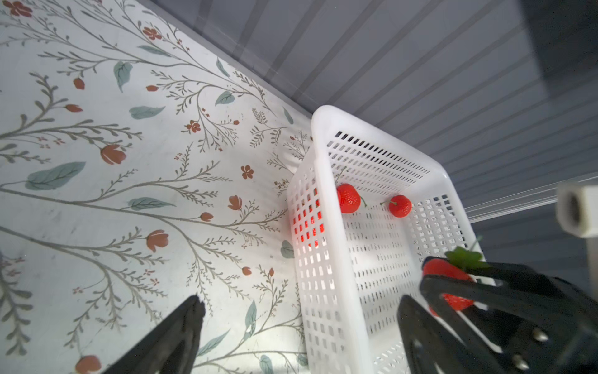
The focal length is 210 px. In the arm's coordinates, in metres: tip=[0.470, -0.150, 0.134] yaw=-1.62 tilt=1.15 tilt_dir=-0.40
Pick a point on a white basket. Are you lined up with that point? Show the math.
White basket: pixel (362, 252)
Going straight down, the gripper lands at: (214, 314)
Error right in the image: about 0.204 m
Error up in the image: about 0.080 m
Image right, in the arm's axes = (cos(yaw), sin(yaw)) = (cos(-1.62), sin(-1.62)) = (-0.049, -0.999)
Image up, in the arm's axes = (-sin(yaw), cos(yaw)) = (0.999, -0.049)
Move = error right * image right + error up * image up = 0.204 * (-0.049, -0.999) + 0.080 * (0.999, -0.049) = (0.070, -0.208) m
Goal = tip + move = (0.470, -0.150) + (0.070, -0.208) = (0.540, -0.358) m
Distance to move = sqrt(0.070^2 + (-0.208)^2) = 0.219 m
Lined up (within 0.02 m)? 0.219 >= 0.02, so no
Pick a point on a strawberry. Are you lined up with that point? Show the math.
Strawberry: pixel (399, 204)
Going straight down, the gripper lands at: (214, 314)
Error right in the image: about 0.292 m
Error up in the image: about 0.170 m
Image right, in the arm's axes = (cos(yaw), sin(yaw)) = (cos(-1.62), sin(-1.62)) = (-0.049, -0.999)
Image up, in the arm's axes = (-sin(yaw), cos(yaw)) = (0.999, -0.049)
Move = error right * image right + error up * image up = 0.292 * (-0.049, -0.999) + 0.170 * (0.999, -0.049) = (0.156, -0.300) m
Goal = tip + move = (0.470, -0.150) + (0.156, -0.300) = (0.626, -0.450) m
Distance to move = sqrt(0.156^2 + (-0.300)^2) = 0.338 m
Lined up (within 0.02 m)? 0.338 >= 0.02, so no
